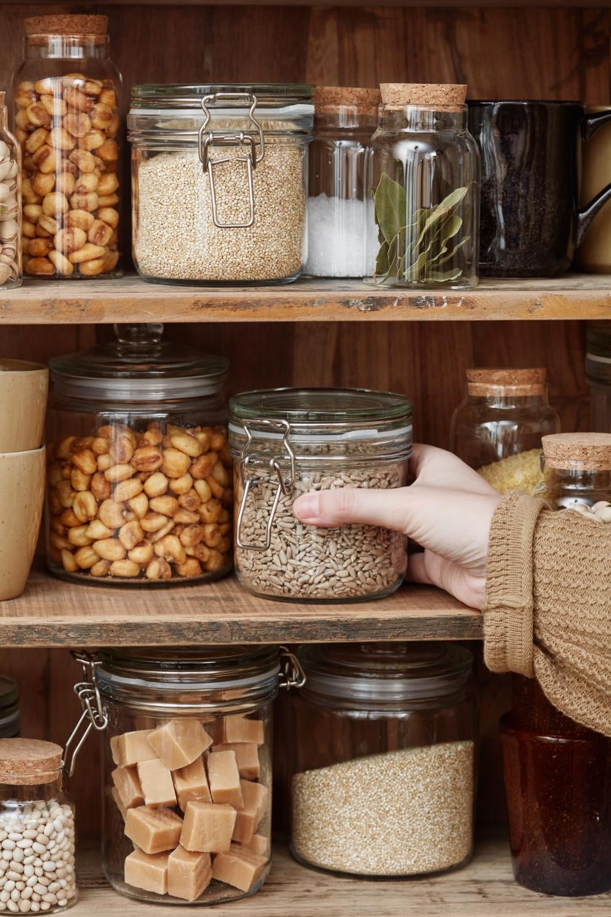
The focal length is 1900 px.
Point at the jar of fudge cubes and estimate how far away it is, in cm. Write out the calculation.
Pixel: (185, 767)
Endpoints: (185, 648), (185, 902)
Span in the image = 902 - 648 = 254 px
True span ~ 15.3 cm
Distance = focal length * true span / span in the image = 1900 * 15.3 / 254 = 114.4 cm
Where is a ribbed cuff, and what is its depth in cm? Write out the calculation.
Pixel: (510, 585)
Endpoints: (506, 671), (516, 492)
Span in the image = sqrt((516 - 506)**2 + (671 - 492)**2) = 179 px
True span ~ 10.0 cm
Distance = focal length * true span / span in the image = 1900 * 10.0 / 179 = 106.1 cm
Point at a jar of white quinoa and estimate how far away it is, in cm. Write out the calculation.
Pixel: (219, 181)
Endpoints: (214, 281), (226, 85)
Span in the image = sqrt((226 - 214)**2 + (281 - 85)**2) = 196 px
True span ~ 11.2 cm
Distance = focal length * true span / span in the image = 1900 * 11.2 / 196 = 108.6 cm
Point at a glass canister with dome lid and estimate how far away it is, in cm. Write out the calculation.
Pixel: (139, 462)
Endpoints: (137, 325), (141, 583)
Span in the image = sqrt((141 - 137)**2 + (583 - 325)**2) = 258 px
True span ~ 15.5 cm
Distance = focal length * true span / span in the image = 1900 * 15.5 / 258 = 114.1 cm
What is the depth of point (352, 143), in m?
1.148
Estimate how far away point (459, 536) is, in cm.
108.0
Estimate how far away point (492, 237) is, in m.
1.144
